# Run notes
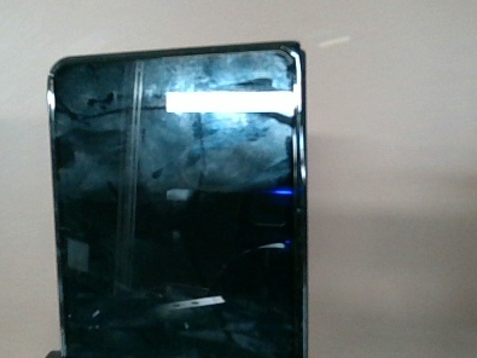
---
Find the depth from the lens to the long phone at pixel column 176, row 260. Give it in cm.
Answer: 13.0 centimeters
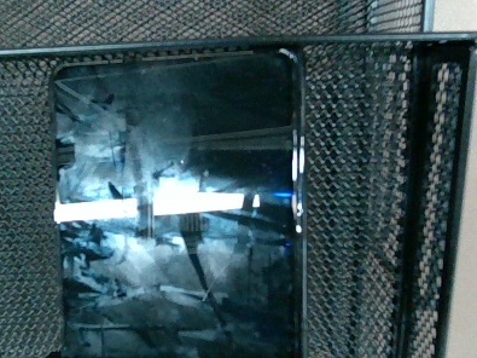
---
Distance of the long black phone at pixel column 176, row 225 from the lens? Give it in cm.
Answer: 13.0 centimeters
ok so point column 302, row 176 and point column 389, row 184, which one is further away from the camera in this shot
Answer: point column 389, row 184
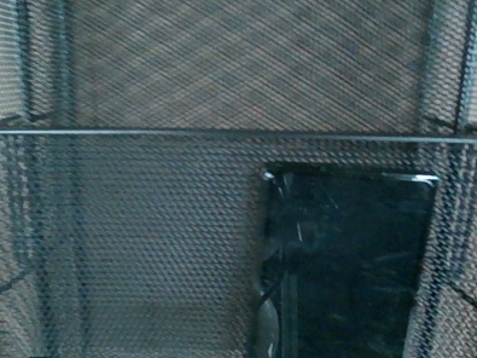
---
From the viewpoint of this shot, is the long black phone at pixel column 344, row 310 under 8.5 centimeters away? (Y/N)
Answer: N
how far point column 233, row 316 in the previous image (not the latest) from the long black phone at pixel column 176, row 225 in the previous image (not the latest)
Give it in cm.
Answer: 3.0 centimeters
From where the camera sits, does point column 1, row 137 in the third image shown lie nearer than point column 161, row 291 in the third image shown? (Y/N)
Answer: Y
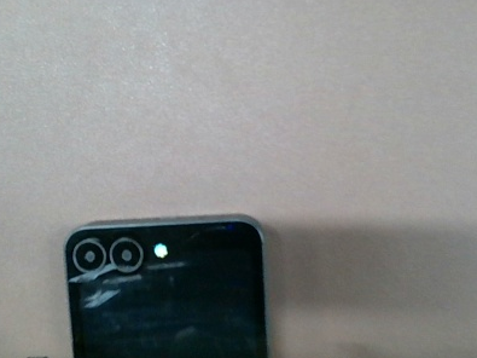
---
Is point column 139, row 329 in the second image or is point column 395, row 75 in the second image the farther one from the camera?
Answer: point column 395, row 75 in the second image
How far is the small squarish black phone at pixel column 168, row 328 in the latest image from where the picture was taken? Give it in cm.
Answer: 16.7 centimeters
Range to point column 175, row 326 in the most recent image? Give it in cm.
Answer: 16.7 centimeters
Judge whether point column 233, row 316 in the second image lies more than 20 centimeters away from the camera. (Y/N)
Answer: N
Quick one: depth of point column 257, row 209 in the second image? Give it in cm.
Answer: 13.0 centimeters
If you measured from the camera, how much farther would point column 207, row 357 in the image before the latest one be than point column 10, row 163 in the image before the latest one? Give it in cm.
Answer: 12.7 centimeters
